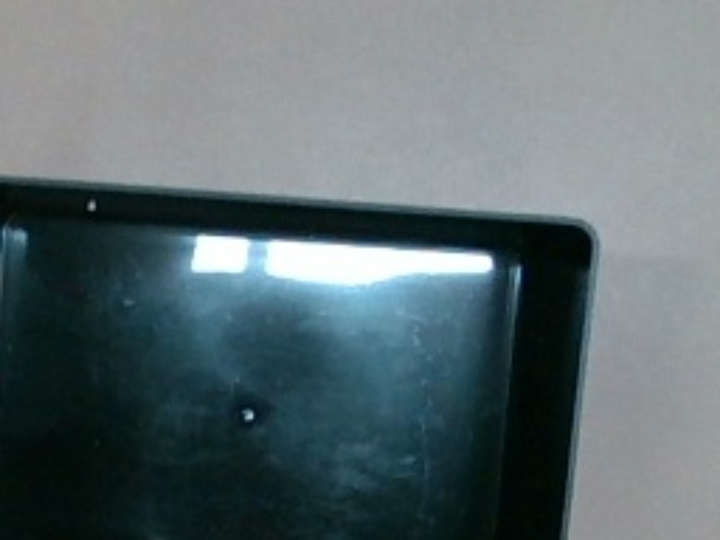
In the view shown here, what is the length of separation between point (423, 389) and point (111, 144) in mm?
230

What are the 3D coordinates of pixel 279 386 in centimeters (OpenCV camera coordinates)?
(-4.7, 6.8, 63.4)

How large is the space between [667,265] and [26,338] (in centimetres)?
37.1

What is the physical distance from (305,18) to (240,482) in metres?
0.270

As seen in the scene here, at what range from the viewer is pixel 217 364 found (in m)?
0.630

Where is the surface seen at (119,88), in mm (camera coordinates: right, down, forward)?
(-140, -105, 630)

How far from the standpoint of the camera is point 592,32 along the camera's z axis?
0.660 metres

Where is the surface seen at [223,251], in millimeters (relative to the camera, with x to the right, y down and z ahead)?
(-80, -10, 632)

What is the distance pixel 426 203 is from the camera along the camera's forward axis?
2.125 feet

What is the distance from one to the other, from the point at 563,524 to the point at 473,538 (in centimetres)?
9.0

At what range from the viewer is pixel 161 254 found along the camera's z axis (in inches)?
24.72

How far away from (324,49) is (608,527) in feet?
1.056

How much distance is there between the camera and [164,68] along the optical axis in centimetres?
63.3

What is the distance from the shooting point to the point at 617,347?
2.159 feet

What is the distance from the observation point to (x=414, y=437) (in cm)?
64.2

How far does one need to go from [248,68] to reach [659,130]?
235mm

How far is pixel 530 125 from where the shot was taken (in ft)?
2.150

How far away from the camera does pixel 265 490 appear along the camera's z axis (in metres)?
0.631
